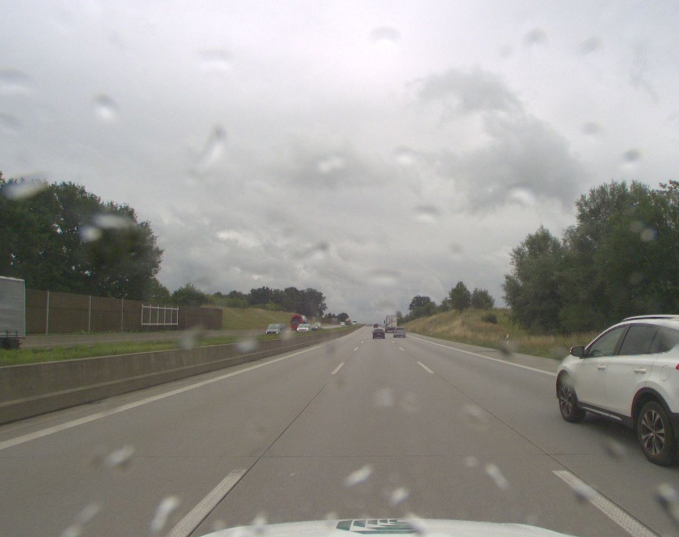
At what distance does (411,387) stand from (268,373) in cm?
664

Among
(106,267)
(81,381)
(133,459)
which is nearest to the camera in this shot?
(133,459)

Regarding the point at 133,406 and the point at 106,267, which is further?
the point at 106,267

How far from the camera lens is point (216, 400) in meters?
11.1

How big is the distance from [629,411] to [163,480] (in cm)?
546

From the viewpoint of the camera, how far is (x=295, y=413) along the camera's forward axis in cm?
920

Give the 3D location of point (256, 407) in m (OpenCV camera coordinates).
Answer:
(-1.60, 2.74, 9.94)

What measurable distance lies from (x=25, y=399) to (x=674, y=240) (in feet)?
122

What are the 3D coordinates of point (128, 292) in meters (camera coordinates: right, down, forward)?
(-26.91, 3.33, 67.46)

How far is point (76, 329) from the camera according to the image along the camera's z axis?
45.8 m

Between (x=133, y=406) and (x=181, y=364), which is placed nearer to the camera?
(x=133, y=406)

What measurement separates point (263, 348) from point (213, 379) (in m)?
13.4

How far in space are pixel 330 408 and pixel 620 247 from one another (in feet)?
108

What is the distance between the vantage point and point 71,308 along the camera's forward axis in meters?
45.3

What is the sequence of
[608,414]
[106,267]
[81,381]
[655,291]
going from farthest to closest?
[106,267] > [655,291] > [81,381] > [608,414]

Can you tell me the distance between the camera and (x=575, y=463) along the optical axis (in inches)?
208

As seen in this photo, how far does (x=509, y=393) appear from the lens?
441 inches

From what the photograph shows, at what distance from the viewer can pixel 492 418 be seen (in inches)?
322

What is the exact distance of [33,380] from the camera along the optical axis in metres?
9.88

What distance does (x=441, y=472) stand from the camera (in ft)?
16.9

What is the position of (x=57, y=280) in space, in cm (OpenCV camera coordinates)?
(-2850, 146, 5397)

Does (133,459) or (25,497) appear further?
(133,459)

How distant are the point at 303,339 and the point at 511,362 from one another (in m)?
26.2
